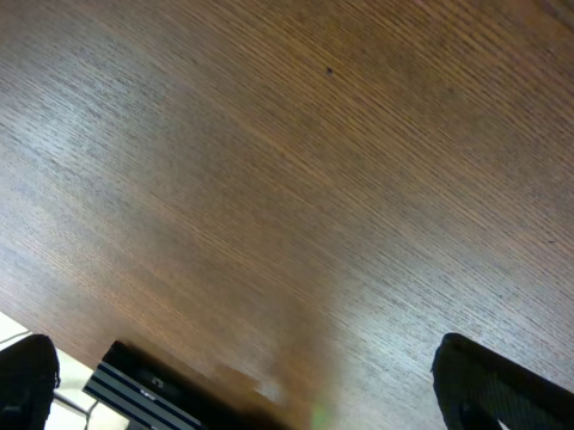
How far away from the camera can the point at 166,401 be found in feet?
0.981

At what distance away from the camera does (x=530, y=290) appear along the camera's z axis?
8.33 inches

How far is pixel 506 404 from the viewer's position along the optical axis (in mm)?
74

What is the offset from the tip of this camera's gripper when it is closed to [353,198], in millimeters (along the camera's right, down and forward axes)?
(43, -42, 109)

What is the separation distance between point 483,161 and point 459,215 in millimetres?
29

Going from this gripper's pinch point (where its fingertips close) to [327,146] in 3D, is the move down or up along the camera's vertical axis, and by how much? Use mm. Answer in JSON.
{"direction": "up", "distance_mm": 68}

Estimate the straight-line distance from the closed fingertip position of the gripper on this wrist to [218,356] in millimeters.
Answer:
210

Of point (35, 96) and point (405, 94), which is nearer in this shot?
point (405, 94)

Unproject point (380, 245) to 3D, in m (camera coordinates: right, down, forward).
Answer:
(0.050, 0.016, 0.215)

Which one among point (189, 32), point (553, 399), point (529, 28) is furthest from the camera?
point (189, 32)

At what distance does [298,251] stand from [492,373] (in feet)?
0.500

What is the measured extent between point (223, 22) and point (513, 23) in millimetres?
117

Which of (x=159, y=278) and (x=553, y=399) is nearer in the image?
(x=553, y=399)

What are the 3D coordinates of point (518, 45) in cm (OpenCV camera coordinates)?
(9.0, -6.6, 15.9)

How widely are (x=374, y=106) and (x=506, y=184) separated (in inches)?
2.77

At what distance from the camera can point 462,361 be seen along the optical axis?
8.8cm

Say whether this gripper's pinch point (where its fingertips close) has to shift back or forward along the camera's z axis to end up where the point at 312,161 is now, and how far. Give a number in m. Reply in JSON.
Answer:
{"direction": "forward", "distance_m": 0.103}

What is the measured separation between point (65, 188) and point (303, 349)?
0.190 metres

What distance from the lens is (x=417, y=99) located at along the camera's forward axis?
0.175 m

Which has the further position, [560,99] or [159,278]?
[159,278]

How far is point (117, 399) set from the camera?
0.980 feet

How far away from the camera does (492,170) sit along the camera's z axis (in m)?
0.185

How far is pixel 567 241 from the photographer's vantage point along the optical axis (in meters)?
0.195

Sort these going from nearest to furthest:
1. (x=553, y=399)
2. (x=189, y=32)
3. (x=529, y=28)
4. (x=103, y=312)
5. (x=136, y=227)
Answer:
(x=553, y=399)
(x=529, y=28)
(x=189, y=32)
(x=136, y=227)
(x=103, y=312)

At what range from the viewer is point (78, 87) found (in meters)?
0.201

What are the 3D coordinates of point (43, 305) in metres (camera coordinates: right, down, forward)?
(-0.200, 0.074, 0.300)

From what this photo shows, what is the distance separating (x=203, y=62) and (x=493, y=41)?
12.3 centimetres
